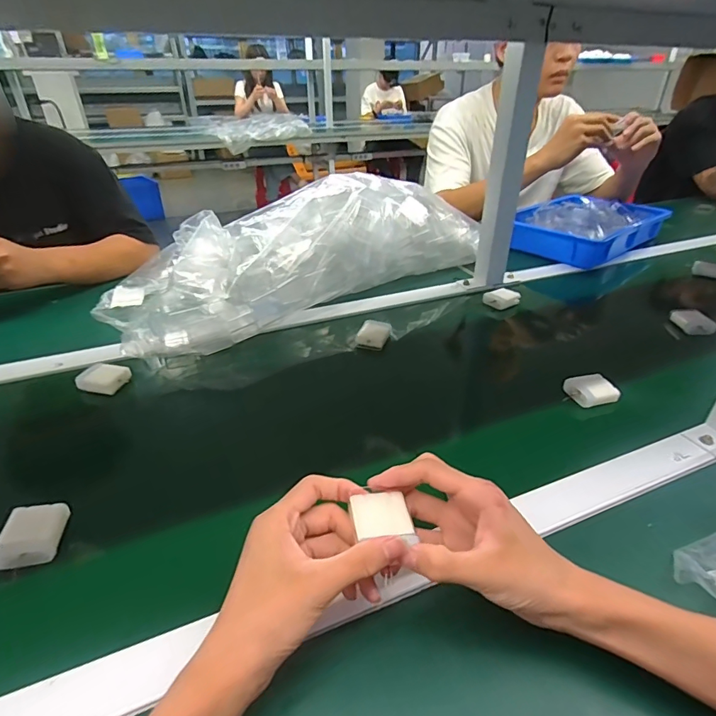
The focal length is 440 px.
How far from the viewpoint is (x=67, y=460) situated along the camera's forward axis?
1.006m

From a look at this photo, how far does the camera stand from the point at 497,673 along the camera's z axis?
282 mm

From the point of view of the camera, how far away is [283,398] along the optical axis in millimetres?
1169

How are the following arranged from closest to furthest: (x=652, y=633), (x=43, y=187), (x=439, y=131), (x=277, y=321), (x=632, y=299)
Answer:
(x=652, y=633) < (x=277, y=321) < (x=43, y=187) < (x=439, y=131) < (x=632, y=299)

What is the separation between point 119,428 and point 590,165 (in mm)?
1365

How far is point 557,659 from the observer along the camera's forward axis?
285 millimetres

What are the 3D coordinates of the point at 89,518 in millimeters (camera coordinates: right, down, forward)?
(-633, 377, 1047)

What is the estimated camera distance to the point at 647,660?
26.7 cm

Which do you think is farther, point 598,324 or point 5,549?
point 598,324

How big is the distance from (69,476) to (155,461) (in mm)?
181

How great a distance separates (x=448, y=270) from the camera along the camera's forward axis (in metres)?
0.857

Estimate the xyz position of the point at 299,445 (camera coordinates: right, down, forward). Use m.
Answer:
(-0.157, 0.232, 1.184)

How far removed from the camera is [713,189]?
134.1cm

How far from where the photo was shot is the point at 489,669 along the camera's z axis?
28.4 cm

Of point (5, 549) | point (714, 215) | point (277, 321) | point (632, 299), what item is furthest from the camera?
point (632, 299)

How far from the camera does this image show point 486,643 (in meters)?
0.296

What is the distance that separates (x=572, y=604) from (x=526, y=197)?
125.4cm

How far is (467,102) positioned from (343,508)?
110.1 centimetres

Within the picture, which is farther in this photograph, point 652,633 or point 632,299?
point 632,299

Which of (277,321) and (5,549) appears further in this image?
(277,321)

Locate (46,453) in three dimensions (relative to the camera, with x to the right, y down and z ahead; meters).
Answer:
(-0.684, 0.211, 0.975)

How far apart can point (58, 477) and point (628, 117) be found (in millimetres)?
1432

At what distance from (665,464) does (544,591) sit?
267mm
